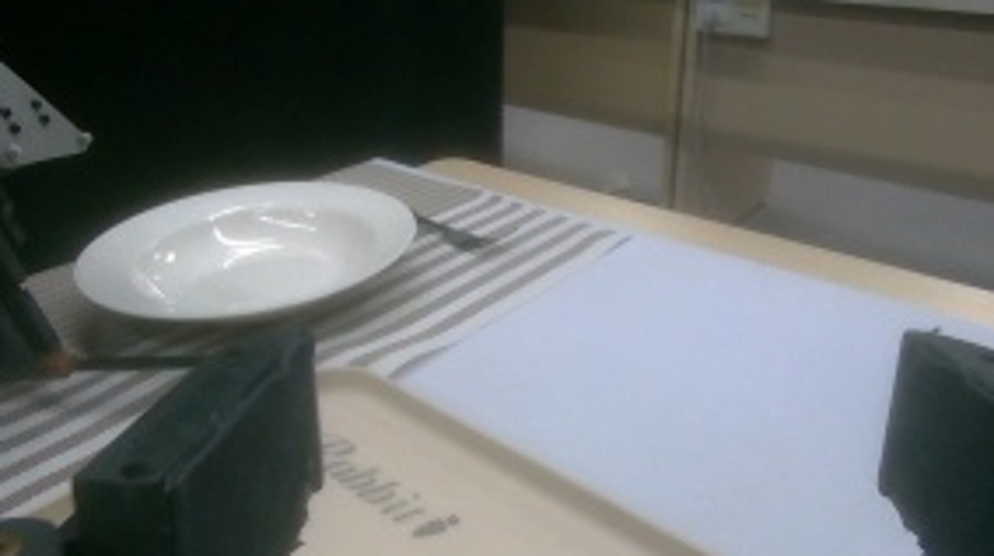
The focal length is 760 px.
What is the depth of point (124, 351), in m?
0.445
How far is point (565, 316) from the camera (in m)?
0.483
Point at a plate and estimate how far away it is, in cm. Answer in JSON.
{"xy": [246, 246], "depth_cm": 54.2}
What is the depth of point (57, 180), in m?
0.637
